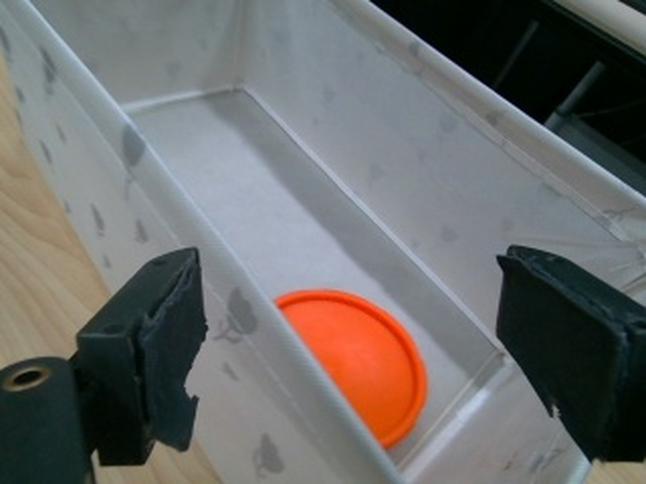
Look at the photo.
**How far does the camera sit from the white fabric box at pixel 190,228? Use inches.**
about 7.1 in

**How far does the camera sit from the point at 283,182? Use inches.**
about 18.9 in

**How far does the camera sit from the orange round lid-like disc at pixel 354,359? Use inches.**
about 13.5 in

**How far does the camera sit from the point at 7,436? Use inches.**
about 2.0 in

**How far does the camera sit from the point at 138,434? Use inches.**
about 2.7 in

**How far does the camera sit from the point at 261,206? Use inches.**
about 17.7 in

